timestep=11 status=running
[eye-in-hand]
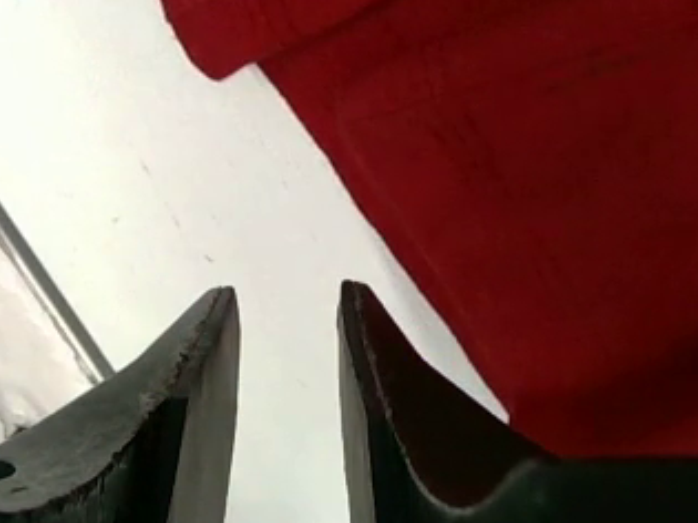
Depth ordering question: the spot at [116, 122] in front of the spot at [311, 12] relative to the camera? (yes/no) no
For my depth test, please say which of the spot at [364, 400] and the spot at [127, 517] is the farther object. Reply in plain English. the spot at [364, 400]
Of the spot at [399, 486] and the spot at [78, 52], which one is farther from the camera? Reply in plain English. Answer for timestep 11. The spot at [78, 52] lies farther out.
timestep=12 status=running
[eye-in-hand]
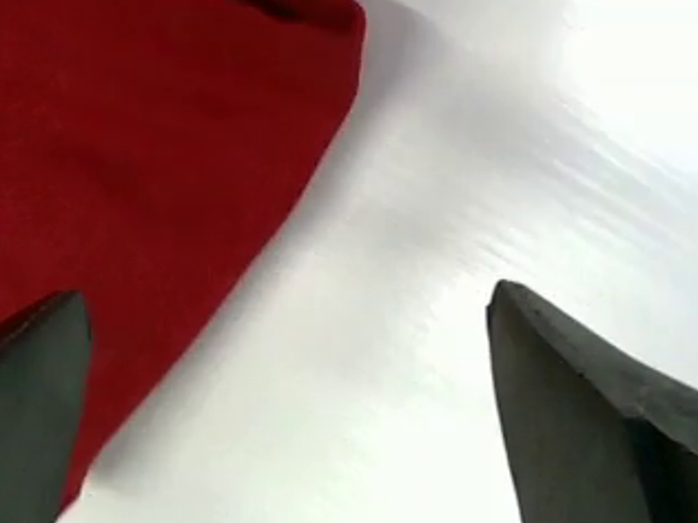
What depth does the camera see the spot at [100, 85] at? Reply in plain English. It's about 23.0 centimeters away.
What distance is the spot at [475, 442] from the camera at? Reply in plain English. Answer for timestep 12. I'd say 26.8 centimeters.
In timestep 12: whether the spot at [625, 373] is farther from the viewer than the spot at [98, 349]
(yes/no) no
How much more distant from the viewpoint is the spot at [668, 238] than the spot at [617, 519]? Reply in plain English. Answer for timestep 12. by 14.3 centimeters
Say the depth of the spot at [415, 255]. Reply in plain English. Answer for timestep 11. Roughly 19.3 centimeters from the viewpoint.
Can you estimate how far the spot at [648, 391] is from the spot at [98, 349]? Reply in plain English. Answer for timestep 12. 19.1 centimeters
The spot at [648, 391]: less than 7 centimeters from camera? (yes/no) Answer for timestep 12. no
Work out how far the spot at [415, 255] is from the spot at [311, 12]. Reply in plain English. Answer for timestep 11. It comes to 5.9 centimeters.
